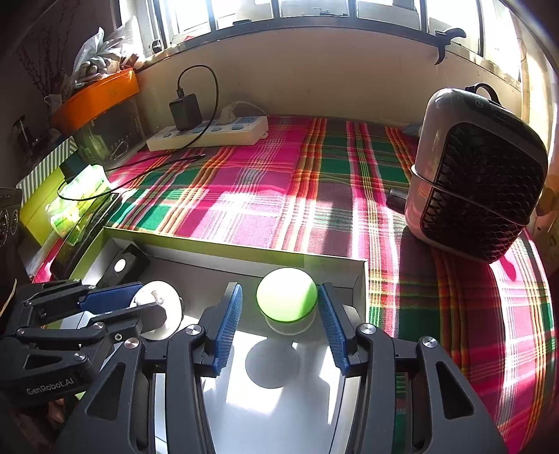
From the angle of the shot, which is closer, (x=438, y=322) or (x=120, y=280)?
(x=438, y=322)

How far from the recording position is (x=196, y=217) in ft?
0.69

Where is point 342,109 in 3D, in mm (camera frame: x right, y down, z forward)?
(128, -245, 356)

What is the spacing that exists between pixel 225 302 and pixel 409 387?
0.09 meters

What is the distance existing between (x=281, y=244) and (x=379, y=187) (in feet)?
0.44

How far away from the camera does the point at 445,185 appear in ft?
0.37

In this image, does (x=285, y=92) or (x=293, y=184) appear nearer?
(x=293, y=184)

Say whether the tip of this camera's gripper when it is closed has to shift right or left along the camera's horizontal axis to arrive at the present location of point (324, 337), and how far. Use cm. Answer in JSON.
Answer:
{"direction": "right", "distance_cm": 2.8}

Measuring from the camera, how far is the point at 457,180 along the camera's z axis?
0.341ft

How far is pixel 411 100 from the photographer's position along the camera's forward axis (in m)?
0.29

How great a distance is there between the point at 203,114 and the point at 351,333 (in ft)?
1.67

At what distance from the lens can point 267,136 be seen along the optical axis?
1.092ft

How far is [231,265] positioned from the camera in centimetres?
15.3

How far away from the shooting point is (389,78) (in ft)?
0.91

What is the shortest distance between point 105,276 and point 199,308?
0.10m

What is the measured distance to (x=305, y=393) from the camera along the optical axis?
0.10m

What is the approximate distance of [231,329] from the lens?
0.308 feet

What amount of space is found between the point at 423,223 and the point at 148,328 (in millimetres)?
214

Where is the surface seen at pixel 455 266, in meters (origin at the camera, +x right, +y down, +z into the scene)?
(0.156, 0.029, 0.140)

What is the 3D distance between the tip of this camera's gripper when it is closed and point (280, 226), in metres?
0.08

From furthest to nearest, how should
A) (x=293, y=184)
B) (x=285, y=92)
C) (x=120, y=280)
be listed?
(x=285, y=92) → (x=293, y=184) → (x=120, y=280)

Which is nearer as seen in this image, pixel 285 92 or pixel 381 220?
pixel 381 220

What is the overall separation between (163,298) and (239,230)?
91 mm

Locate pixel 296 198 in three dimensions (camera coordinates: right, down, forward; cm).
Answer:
(1.9, -3.6, 21.6)

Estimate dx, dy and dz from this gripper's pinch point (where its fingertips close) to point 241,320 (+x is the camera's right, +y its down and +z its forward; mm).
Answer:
(-26, 22, 7)

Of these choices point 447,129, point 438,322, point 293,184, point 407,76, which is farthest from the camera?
point 407,76

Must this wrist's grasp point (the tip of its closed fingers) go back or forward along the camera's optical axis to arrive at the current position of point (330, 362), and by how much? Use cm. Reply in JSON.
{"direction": "back", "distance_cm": 1.8}
